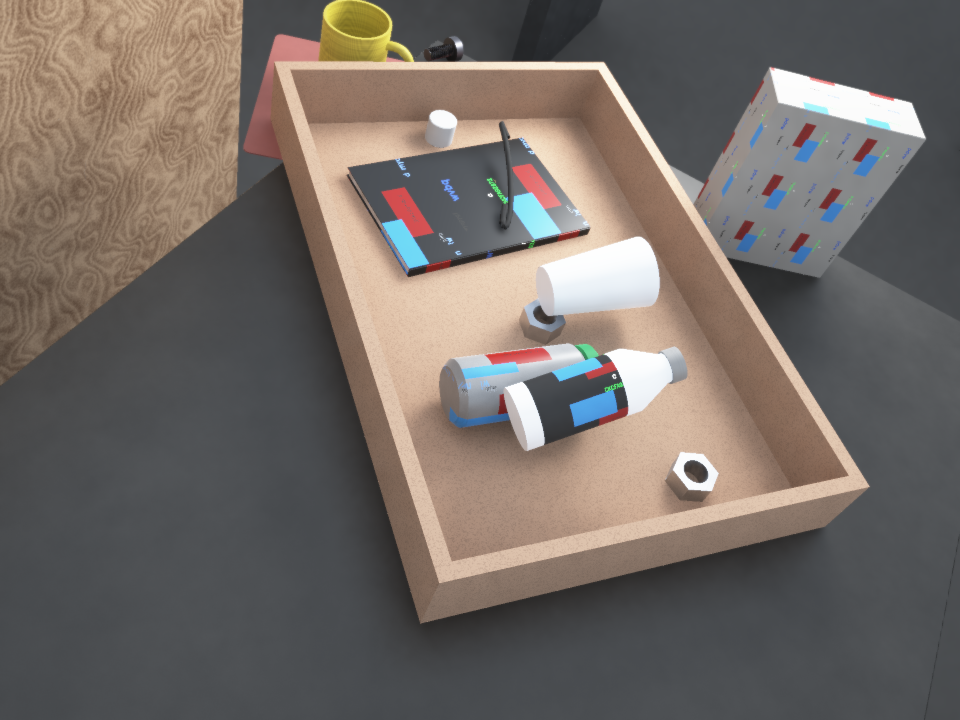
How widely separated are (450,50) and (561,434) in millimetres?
609

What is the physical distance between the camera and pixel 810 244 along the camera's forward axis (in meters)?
1.033

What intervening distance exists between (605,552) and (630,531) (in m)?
0.025

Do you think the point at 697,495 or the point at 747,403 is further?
the point at 747,403

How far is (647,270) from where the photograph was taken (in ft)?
2.870

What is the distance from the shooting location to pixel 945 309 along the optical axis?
223.7 cm

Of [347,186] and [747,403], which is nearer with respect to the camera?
[747,403]

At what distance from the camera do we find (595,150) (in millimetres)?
1117

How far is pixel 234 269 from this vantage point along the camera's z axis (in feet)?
2.871

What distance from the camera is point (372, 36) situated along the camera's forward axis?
1059 mm

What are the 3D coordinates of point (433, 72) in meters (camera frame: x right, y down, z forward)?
(-0.052, -0.323, 1.021)

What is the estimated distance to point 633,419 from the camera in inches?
34.28

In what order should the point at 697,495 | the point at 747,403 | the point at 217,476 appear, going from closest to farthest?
the point at 217,476, the point at 697,495, the point at 747,403

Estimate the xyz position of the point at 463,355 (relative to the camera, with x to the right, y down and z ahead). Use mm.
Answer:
(-16, -4, 870)

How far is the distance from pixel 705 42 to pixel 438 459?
234.5 cm

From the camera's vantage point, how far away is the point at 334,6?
1020mm

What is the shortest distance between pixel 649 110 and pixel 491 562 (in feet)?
6.673
